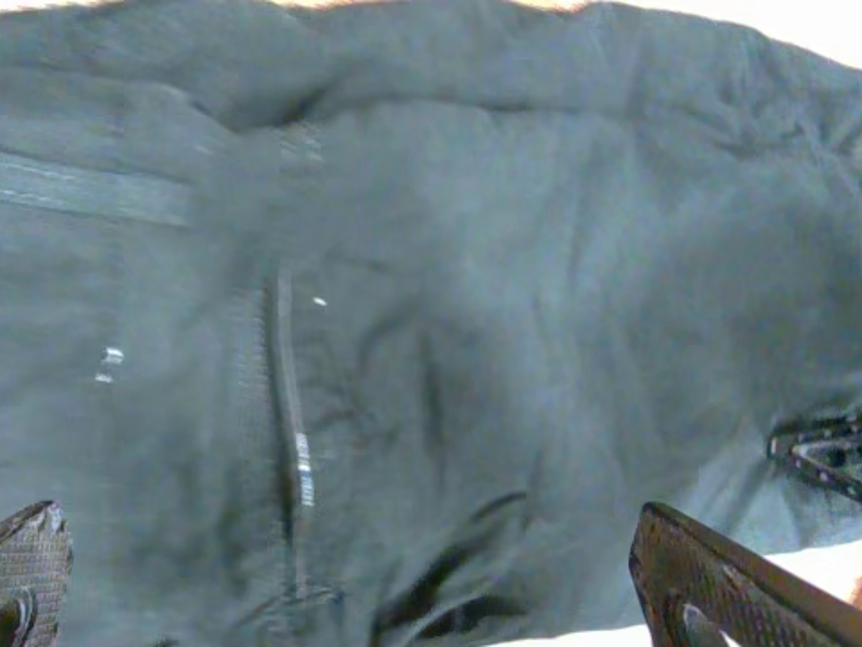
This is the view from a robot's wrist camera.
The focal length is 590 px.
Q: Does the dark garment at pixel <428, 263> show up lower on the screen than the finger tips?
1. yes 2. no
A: 2.
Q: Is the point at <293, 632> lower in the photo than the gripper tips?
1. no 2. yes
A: 2.
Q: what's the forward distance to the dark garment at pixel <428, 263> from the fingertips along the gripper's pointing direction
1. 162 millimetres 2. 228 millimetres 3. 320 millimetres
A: 1.
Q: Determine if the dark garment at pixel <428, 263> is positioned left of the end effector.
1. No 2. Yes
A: 1.
